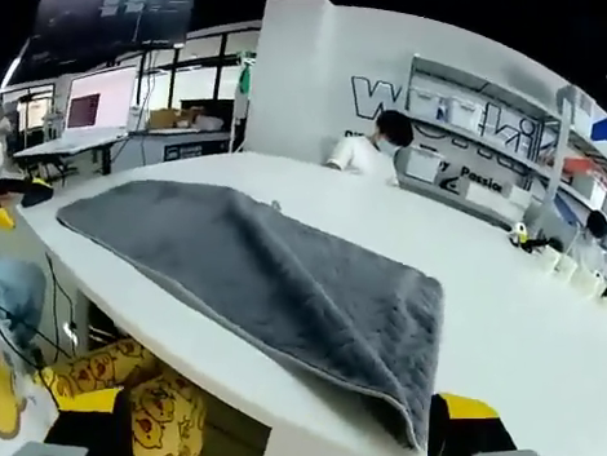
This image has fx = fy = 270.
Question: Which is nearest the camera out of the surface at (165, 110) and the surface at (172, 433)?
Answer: surface at (172, 433)

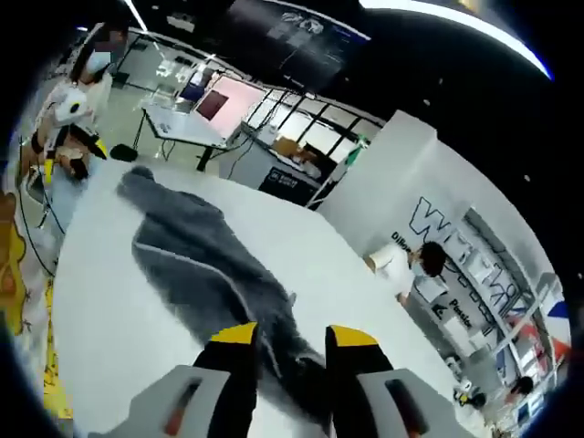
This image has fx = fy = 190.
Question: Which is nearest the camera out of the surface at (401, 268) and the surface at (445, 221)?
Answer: surface at (401, 268)

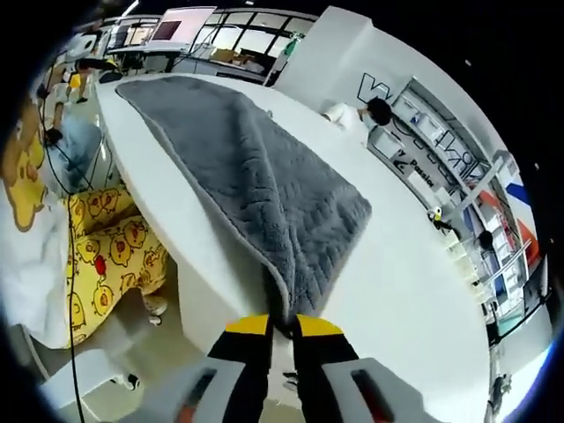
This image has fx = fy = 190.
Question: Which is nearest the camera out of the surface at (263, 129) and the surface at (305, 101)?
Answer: surface at (263, 129)

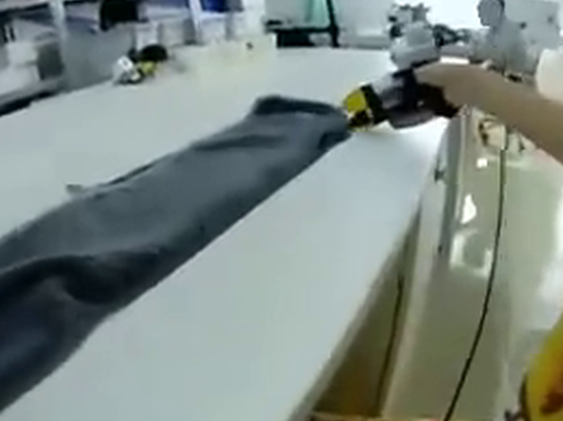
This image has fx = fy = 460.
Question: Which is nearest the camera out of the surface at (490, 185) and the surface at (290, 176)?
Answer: surface at (290, 176)

